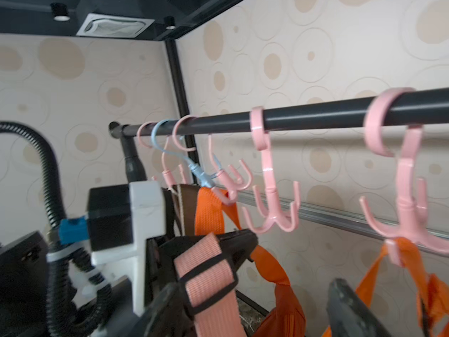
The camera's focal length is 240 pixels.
Getting the fingertips onto the orange bag @ (279,335) requires moving 4.1 cm to the right, 38.2 cm down and 19.4 cm forward.
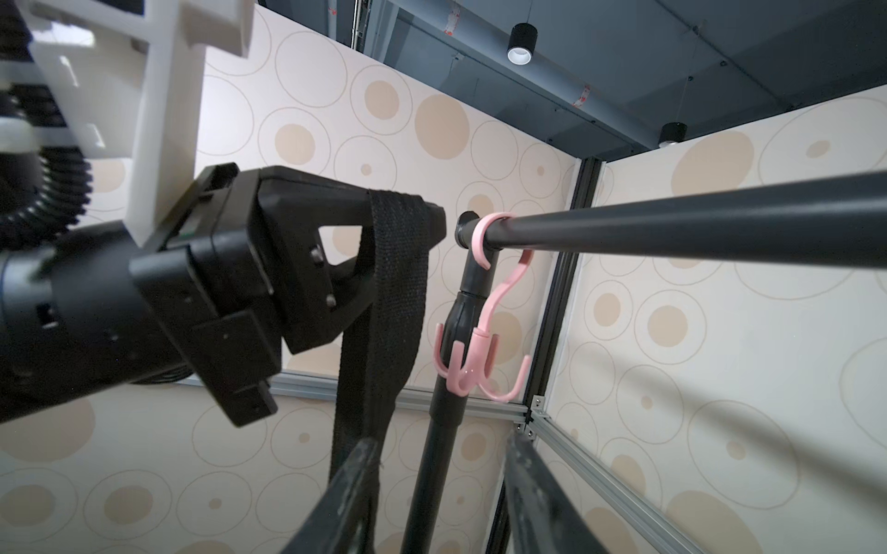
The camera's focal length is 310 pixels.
Getting the fingertips onto the black strap @ (398,303) requires moving 2.2 cm to the left, 1.1 cm up and 6.3 cm forward.
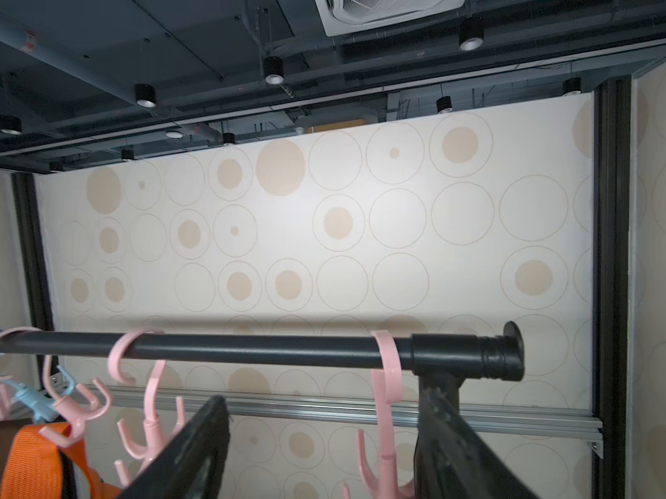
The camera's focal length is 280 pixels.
Getting the fingertips onto the orange strap @ (32,475) requires moving 26.2 cm to the left, 19.3 cm down and 7.3 cm forward.
